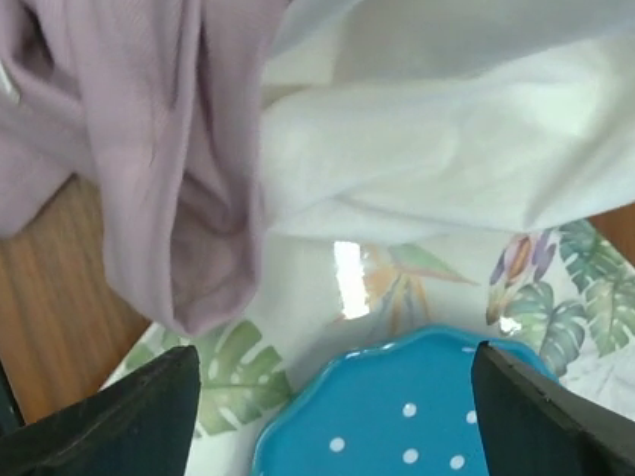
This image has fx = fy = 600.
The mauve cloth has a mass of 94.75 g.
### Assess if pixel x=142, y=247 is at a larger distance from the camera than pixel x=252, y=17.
Yep.

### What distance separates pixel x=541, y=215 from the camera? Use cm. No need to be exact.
25 cm.

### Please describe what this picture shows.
A gripper's two dark fingers are above a blue item with white dots, which lies on a glossy white surface printed with leaves and flowers, with mauve and white cloths nearby and brown wood underneath.

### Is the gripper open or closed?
It is open.

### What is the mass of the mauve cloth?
94.75 g

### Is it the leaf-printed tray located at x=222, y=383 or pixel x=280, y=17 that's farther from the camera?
The leaf-printed tray located at x=222, y=383.

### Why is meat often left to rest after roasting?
Resting helps the meat hold on to its juices when it is cut.

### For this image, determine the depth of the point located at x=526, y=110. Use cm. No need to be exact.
24 cm.

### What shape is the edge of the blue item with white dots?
The part of its edge in view is curved and gently wavy.

